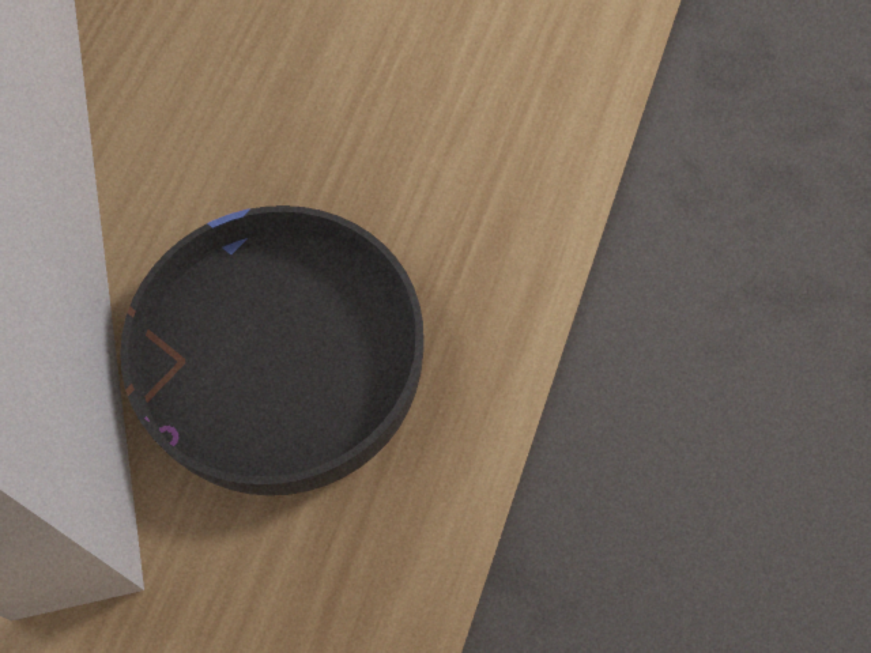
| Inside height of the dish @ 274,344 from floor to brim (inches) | 0.4 in |
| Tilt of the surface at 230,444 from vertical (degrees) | 90° |
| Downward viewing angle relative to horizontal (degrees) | 66° |
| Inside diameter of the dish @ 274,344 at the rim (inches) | 2.9 in |
